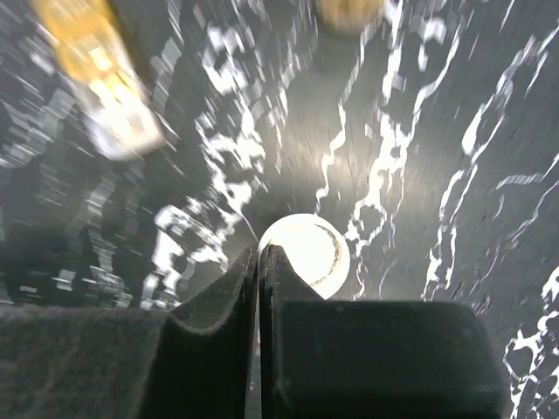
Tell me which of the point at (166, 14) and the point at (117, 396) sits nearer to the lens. point at (117, 396)
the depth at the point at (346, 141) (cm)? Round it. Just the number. 25
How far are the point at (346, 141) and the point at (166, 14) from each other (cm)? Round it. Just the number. 16
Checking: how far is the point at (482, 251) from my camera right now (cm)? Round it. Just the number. 25
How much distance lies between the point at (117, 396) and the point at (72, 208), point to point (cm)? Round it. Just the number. 27
